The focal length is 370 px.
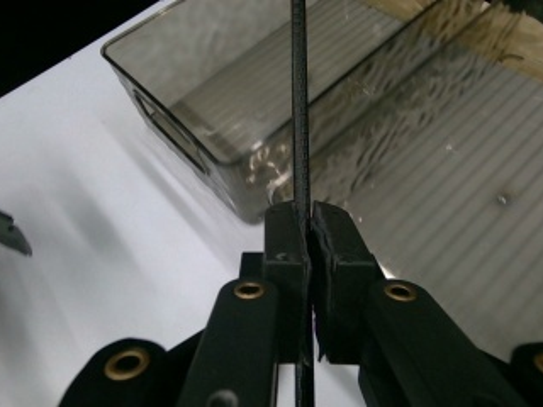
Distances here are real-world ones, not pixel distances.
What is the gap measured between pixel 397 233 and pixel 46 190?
0.929 ft

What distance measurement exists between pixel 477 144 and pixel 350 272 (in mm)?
242

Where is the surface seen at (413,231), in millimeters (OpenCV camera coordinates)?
(92, 18, 242)

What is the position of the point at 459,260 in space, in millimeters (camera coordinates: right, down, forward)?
(115, 35, 228)

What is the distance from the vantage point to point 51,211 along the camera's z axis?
29.7cm

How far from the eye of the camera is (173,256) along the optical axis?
26.0 centimetres

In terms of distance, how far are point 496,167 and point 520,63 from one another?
0.10m

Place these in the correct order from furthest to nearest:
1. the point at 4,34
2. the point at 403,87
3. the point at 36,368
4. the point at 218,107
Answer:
the point at 4,34, the point at 218,107, the point at 36,368, the point at 403,87

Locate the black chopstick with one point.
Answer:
[297,102]

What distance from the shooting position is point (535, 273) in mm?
217

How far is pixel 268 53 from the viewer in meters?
0.35

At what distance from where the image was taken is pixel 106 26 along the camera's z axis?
0.44 m

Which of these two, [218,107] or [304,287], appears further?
[218,107]

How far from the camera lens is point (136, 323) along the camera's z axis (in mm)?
240

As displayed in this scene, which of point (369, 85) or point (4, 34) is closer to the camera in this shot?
point (369, 85)

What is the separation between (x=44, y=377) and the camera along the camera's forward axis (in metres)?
0.23

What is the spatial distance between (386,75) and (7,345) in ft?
1.03

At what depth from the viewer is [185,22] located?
0.30 metres
